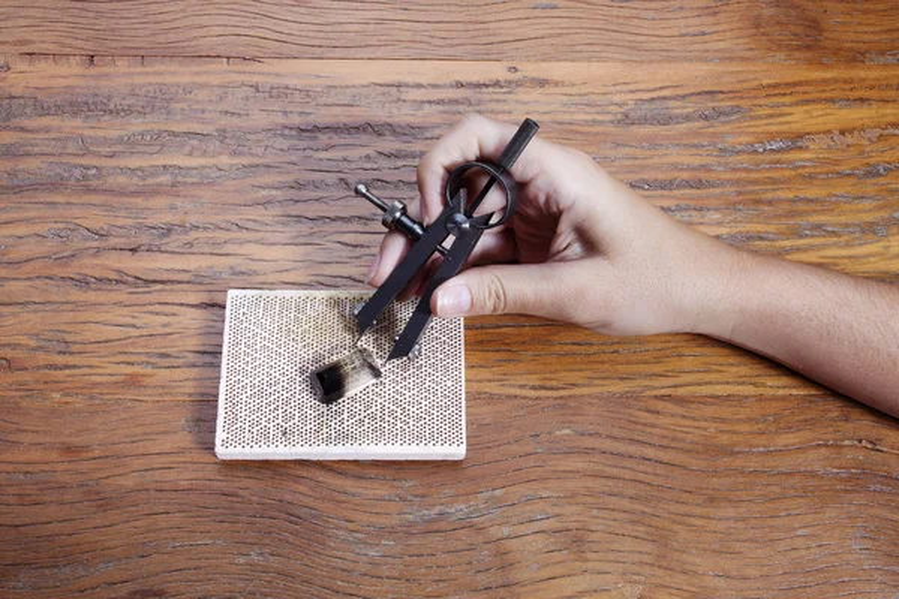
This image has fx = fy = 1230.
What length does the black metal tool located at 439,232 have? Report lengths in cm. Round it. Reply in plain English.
Based on the photo, the length of the black metal tool located at 439,232 is estimated at 14 cm.
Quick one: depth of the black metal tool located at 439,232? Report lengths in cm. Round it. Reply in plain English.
The black metal tool located at 439,232 has a depth from the camera of 64 cm.
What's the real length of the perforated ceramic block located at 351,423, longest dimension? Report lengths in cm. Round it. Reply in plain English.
The length of the perforated ceramic block located at 351,423 is about 13 cm.
